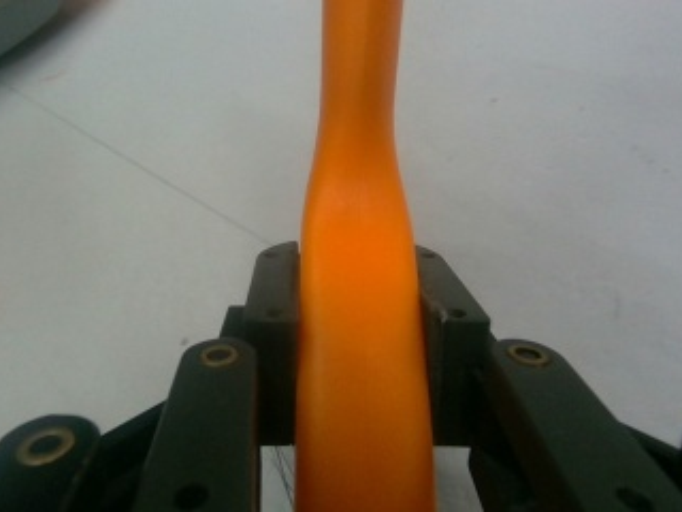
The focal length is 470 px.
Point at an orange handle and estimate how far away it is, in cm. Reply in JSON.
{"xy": [363, 412], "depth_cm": 7.4}
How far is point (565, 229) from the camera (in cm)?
14.3
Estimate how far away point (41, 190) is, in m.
0.23
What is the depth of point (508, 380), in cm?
6.5
